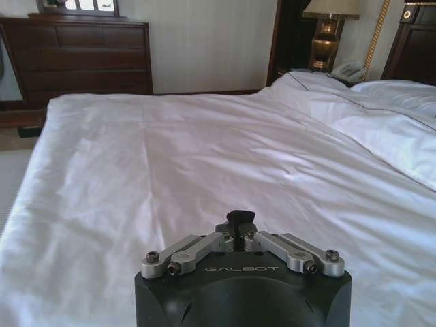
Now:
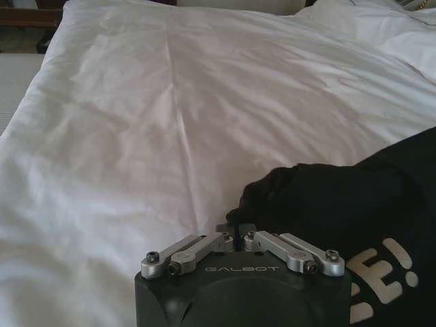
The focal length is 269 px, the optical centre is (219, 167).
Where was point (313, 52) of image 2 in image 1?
[275, 139]
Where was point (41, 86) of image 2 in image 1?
[29, 206]
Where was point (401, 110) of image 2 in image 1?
[353, 194]
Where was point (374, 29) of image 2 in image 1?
[324, 111]
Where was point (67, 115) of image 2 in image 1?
[55, 237]
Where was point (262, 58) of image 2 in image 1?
[230, 151]
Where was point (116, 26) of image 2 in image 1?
[97, 127]
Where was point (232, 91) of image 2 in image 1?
[205, 192]
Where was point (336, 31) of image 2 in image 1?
[294, 110]
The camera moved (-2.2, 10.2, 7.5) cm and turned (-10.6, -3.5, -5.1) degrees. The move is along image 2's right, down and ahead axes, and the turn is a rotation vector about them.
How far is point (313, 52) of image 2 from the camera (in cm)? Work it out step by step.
Match in image 1: (275, 139)
Lens distortion: small
Corrected for the turn = (275, 139) rotated by (10.6, 3.5, 5.1) degrees = (299, 93)
Disparity in y = 93 - 52 = 41 px
Pixels from centre = 93 - 167 = -74 px
Depth = (focal length · move down - pixels from centre · move ahead) / disparity = (269 · 10.2 - (-74) · 7.5) / 41 = (2743.8 - (-555)) / 41 = 3298.8 / 41 = 80.5 cm
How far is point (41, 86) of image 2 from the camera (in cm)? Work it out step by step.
Match in image 1: (29, 206)
Lens distortion: small
Corrected for the turn = (29, 206) rotated by (10.6, 3.5, 5.1) degrees = (53, 140)
Disparity in y = 140 - 86 = 54 px
Pixels from centre = 140 - 167 = -27 px
Depth = (focal length · move down - pixels from centre · move ahead) / disparity = (269 · 10.2 - (-27) · 7.5) / 54 = (2743.8 - (-202.5)) / 54 = 2946.3 / 54 = 54.6 cm
